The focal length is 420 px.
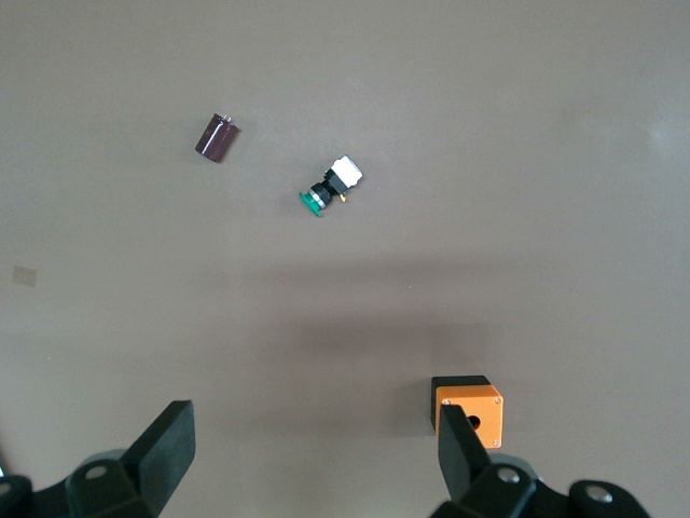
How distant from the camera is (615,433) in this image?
59.4 centimetres

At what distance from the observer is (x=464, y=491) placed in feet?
0.39

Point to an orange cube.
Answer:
(469, 410)

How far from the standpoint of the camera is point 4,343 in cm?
56.2

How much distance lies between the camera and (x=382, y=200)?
1.767 ft

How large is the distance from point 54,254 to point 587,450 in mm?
787

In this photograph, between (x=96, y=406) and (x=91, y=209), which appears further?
(x=96, y=406)

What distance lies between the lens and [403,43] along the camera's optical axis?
509 millimetres

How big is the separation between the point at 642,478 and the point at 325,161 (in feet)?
2.11

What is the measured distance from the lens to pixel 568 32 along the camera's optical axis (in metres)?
0.51

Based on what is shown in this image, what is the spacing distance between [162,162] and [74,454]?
435 millimetres

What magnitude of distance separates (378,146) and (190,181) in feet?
0.80

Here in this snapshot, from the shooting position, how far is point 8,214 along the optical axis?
1.757ft

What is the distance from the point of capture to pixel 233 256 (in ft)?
1.80

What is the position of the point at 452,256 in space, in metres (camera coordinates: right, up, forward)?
(0.138, 0.006, 0.551)

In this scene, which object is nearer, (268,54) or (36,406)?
(268,54)

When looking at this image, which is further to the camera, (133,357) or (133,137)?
(133,357)

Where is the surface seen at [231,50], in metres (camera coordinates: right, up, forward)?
(-0.143, 0.258, 0.507)
